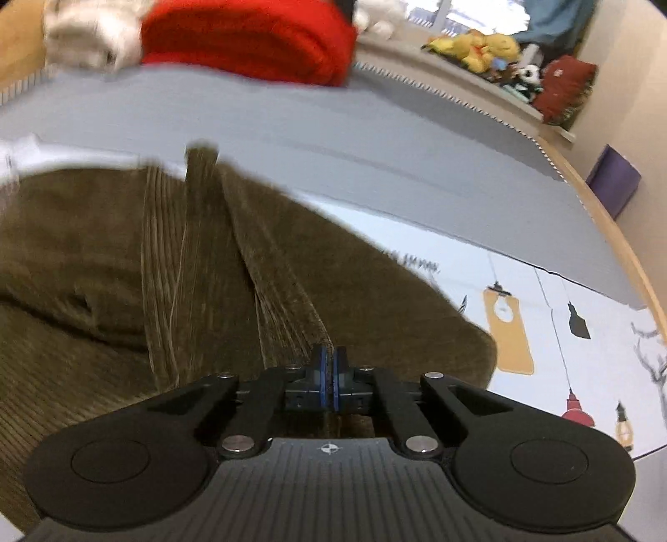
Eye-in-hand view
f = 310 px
What depth would a depth sensor at the camera report for the spot at (562,309)? Use centimetres.
=> 37.4 cm.
Tell me the distance from the viewpoint to the spot at (178,116). Use centimetres.
=> 45.0 cm.
Ranking the spot at (562,159) and the spot at (372,176) by distance from the camera, which comes out farther?
=> The spot at (562,159).
For this image, determine the depth of the spot at (104,457). Use centimetres.
=> 4.2 cm.
How far is the spot at (562,309) from the spot at (372,176)? Use centimetres.
=> 35.9 cm.
please estimate depth for the spot at (464,235)
Use centimetres.
=> 41.3 cm.
Estimate how far from the lens the spot at (525,206) is. Use centimetres.
=> 55.4 cm.
Distance of the spot at (104,457) relative to the spot at (525,206)? Use centimetres.
=> 71.1 cm.
